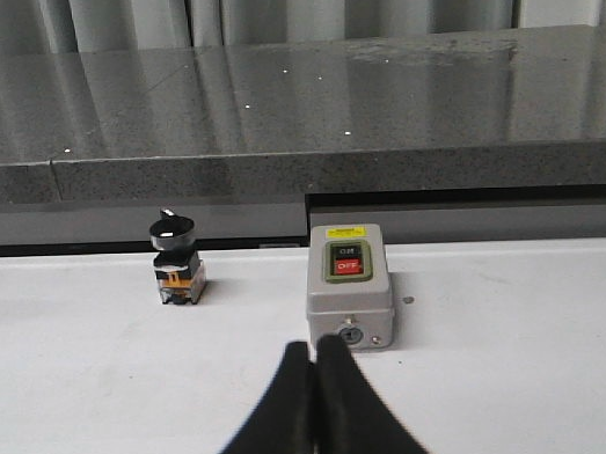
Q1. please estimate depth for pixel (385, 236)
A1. About 50.8 centimetres

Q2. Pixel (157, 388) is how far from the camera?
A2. About 36.9 centimetres

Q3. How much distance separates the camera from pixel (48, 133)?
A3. About 59.4 centimetres

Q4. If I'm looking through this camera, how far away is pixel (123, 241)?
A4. About 55.3 centimetres

